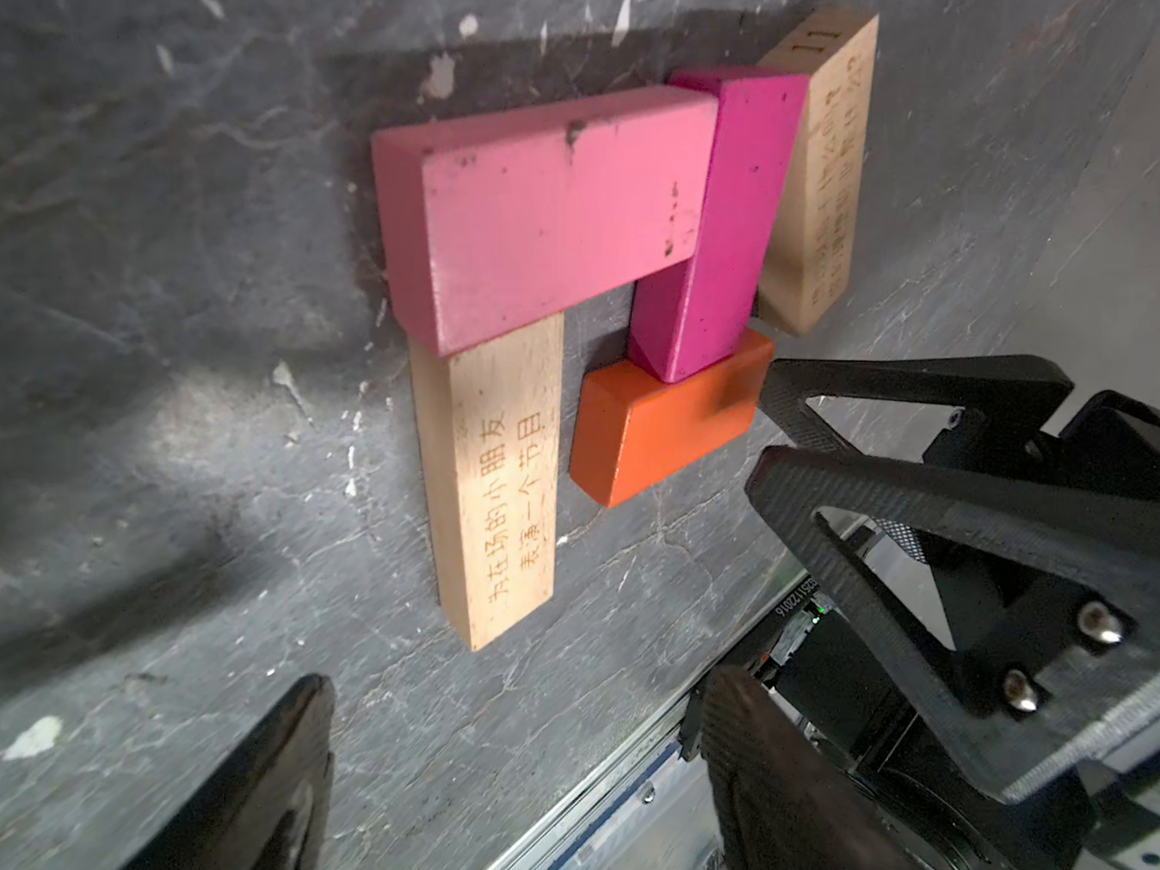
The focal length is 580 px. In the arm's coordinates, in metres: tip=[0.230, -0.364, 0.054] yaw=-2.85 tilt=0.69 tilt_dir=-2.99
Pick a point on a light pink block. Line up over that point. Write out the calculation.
Light pink block: at (547, 204)
Where the gripper would land: (398, 555)
Gap right in the picture ≈ 0.024 m
Gap up in the picture ≈ 0.069 m
Picture right, in the arm's axes = (cos(yaw), sin(yaw)) = (cos(-2.85), sin(-2.85)) = (-0.958, -0.287)
Picture up, in the arm's axes = (-sin(yaw), cos(yaw)) = (0.287, -0.958)
Move = gap right × picture right + gap up × picture up = 0.024 × (-0.958, -0.287) + 0.069 × (0.287, -0.958) = (-0.003, -0.073) m
New position = tip + move = (0.230, -0.364) + (-0.003, -0.073) = (0.227, -0.437) m
Length of the move = √((-0.003)² + (-0.073)²) = 0.073 m
Lined up to begin with (within 0.02 m)? 0.073 ≥ 0.02, so no
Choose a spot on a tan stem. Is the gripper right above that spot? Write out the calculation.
Tan stem: at (494, 482)
Where the gripper would land: (398, 555)
Gap right in the picture ≈ 0.015 m
Gap up in the picture ≈ 0.022 m
Picture right, in the arm's axes = (cos(yaw), sin(yaw)) = (cos(-2.85), sin(-2.85)) = (-0.958, -0.287)
Picture up, in the arm's axes = (-sin(yaw), cos(yaw)) = (0.287, -0.958)
Move = gap right × picture right + gap up × picture up = 0.015 × (-0.958, -0.287) + 0.022 × (0.287, -0.958) = (-0.008, -0.025) m
New position = tip + move = (0.230, -0.364) + (-0.008, -0.025) = (0.222, -0.389) m
Length of the move = √((-0.008)² + (-0.025)²) = 0.026 m
Lined up (within 0.02 m)? 0.026 ≥ 0.02, so no
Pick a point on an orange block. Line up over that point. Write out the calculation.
Orange block: at (663, 419)
Where the gripper would land: (398, 555)
Gap right in the picture ≈ 0.063 m
Gap up in the picture ≈ 0.015 m
Picture right, in the arm's axes = (cos(yaw), sin(yaw)) = (cos(-2.85), sin(-2.85)) = (-0.958, -0.287)
Picture up, in the arm's axes = (-sin(yaw), cos(yaw)) = (0.287, -0.958)
Move = gap right × picture right + gap up × picture up = 0.063 × (-0.958, -0.287) + 0.015 × (0.287, -0.958) = (-0.056, -0.032) m
New position = tip + move = (0.230, -0.364) + (-0.056, -0.032) = (0.174, -0.396) m
Length of the move = √((-0.056)² + (-0.032)²) = 0.064 m
Lined up to begin with (within 0.02 m)? 0.064 ≥ 0.02, so no
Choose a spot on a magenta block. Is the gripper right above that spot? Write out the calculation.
Magenta block: at (715, 221)
Where the gripper would land: (398, 555)
Gap right in the picture ≈ 0.068 m
Gap up in the picture ≈ 0.058 m
Picture right, in the arm's axes = (cos(yaw), sin(yaw)) = (cos(-2.85), sin(-2.85)) = (-0.958, -0.287)
Picture up, in the arm's axes = (-sin(yaw), cos(yaw)) = (0.287, -0.958)
Move = gap right × picture right + gap up × picture up = 0.068 × (-0.958, -0.287) + 0.058 × (0.287, -0.958) = (-0.048, -0.075) m
New position = tip + move = (0.230, -0.364) + (-0.048, -0.075) = (0.182, -0.439) m
Length of the move = √((-0.048)² + (-0.075)²) = 0.089 m
Lined up (within 0.02 m)? 0.089 ≥ 0.02, so no
